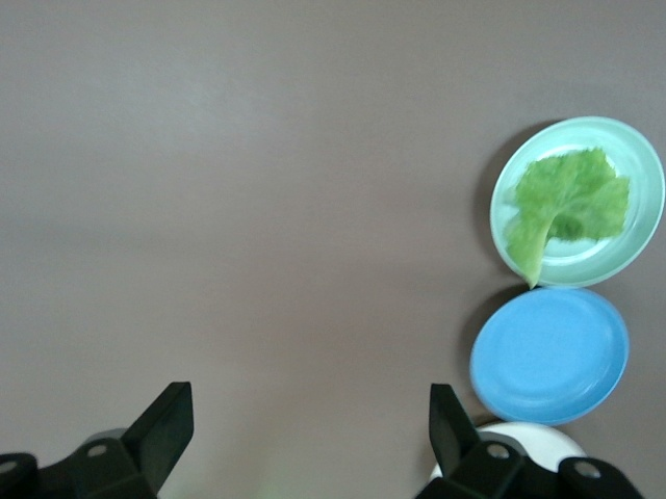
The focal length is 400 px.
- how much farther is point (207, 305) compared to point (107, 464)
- Roughly 438 millimeters.
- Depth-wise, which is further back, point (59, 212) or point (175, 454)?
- Point (59, 212).
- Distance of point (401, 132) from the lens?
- Roughly 474 millimeters.
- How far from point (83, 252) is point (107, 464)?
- Roughly 509 millimeters.
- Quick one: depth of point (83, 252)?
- Roughly 525 millimeters.
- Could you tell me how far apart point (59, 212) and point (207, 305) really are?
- Roughly 220 millimeters.
